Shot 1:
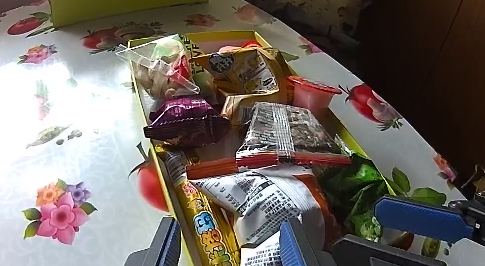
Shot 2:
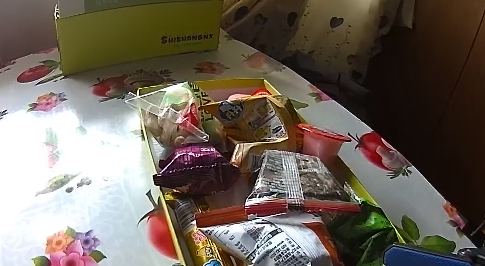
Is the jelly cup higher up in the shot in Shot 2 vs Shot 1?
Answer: no
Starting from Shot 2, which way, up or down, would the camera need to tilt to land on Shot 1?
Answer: down
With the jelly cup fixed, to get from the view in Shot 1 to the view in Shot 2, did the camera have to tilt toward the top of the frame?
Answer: yes
